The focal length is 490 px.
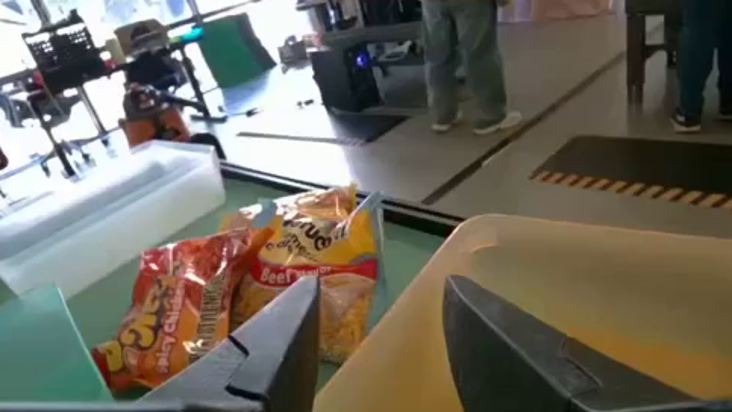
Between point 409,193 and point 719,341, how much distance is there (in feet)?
6.83

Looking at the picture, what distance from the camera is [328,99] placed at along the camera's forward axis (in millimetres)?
3836

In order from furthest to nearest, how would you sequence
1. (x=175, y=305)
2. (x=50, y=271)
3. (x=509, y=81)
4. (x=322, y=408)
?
(x=509, y=81)
(x=50, y=271)
(x=175, y=305)
(x=322, y=408)

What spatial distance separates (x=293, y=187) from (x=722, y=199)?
179.8 cm

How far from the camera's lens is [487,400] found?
81 millimetres

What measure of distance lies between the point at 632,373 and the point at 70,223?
65.2 cm

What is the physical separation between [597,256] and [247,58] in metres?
4.08

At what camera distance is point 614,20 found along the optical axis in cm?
415.3

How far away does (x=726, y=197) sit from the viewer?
5.838 feet

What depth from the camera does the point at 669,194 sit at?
1.87m

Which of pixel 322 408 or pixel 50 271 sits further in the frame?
pixel 50 271

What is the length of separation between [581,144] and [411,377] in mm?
2385

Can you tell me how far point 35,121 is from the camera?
3411 millimetres

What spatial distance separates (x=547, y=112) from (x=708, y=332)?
2.76 m

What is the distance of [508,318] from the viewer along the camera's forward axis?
83 mm

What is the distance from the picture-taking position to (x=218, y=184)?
57.2 centimetres

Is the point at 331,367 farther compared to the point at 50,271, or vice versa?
the point at 50,271

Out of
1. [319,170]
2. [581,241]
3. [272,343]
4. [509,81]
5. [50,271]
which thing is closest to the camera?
[272,343]

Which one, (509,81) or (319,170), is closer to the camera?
(319,170)

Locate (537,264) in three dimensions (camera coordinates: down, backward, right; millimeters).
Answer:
(34, -290, 99)

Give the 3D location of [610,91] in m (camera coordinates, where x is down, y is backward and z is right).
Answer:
(-0.649, -2.868, 1.384)

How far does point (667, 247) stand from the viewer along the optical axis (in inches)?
9.78

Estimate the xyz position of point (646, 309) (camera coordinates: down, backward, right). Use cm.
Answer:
(5.6, -26.8, 15.0)
